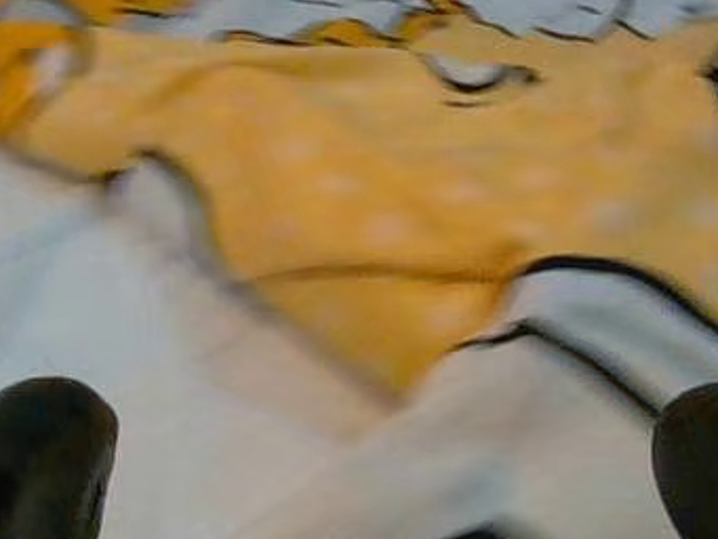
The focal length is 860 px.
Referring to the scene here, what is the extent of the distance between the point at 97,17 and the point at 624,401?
444 millimetres

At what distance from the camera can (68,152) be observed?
1.235 ft

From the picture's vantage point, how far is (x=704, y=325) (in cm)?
19.8

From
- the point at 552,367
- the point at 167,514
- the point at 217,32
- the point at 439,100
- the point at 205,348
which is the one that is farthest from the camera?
the point at 217,32

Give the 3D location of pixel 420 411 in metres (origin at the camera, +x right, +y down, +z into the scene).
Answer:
(0.013, 0.032, 0.188)

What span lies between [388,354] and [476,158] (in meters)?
0.07

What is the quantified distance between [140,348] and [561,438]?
16.9 centimetres

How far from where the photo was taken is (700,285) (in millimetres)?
206

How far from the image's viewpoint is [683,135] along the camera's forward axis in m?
0.24

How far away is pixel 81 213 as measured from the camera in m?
0.36

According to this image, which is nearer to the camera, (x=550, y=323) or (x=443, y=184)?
(x=550, y=323)

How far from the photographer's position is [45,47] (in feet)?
1.38

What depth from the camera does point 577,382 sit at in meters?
0.18

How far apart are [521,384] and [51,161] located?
275 mm

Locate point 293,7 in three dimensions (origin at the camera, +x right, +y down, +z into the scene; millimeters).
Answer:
(-41, -159, 535)

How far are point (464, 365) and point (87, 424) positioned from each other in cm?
11.5

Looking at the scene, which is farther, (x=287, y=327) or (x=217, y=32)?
(x=217, y=32)

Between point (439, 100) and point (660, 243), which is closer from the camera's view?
point (660, 243)

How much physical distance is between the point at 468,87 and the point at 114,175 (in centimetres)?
15.9

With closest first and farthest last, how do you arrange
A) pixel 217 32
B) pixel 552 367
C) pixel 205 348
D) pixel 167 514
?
1. pixel 552 367
2. pixel 167 514
3. pixel 205 348
4. pixel 217 32

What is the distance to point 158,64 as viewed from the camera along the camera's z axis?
1.211 feet

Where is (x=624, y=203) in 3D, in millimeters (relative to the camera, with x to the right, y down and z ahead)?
(69, -17, 226)

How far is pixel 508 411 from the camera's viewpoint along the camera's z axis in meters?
0.18
